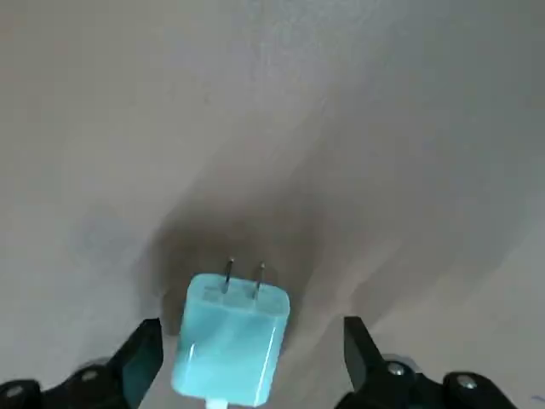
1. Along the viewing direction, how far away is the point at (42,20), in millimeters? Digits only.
128
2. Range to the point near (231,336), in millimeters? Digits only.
126
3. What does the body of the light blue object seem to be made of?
It seems to be made of smooth, shiny plastic.
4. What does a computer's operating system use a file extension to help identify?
The type of file
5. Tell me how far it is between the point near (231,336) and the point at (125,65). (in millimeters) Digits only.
115
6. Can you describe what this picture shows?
A small power adapter lies on a plain, pale greyish surface, with its two prongs pointing away from the camera. The two black fingers of a gripper reach in from the bottom corners, on either side of it. Soft shadows fall across the surface.
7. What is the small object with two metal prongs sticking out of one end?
A plug-in power adapter
